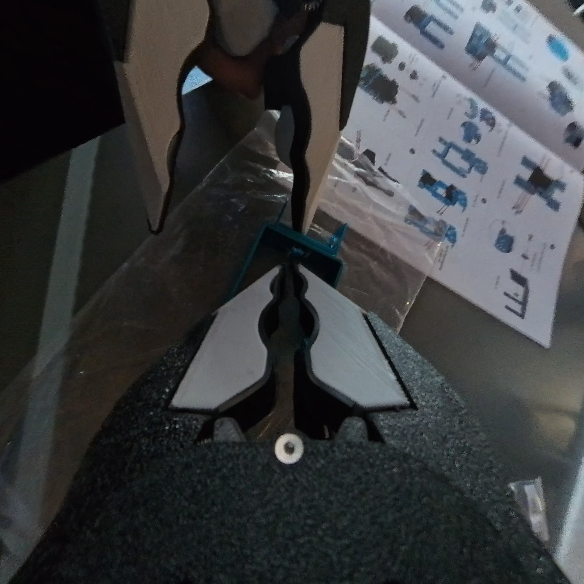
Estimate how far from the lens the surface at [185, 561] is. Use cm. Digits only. 3.8
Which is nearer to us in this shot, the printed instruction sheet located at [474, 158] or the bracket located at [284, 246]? bracket
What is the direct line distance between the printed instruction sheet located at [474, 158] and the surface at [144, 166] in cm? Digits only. 28.3
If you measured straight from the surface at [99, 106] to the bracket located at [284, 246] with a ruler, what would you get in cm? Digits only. 14.0
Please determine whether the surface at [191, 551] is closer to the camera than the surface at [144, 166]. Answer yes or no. Yes
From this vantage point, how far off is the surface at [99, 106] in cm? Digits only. 14.9
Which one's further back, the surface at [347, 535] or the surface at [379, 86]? surface at [379, 86]
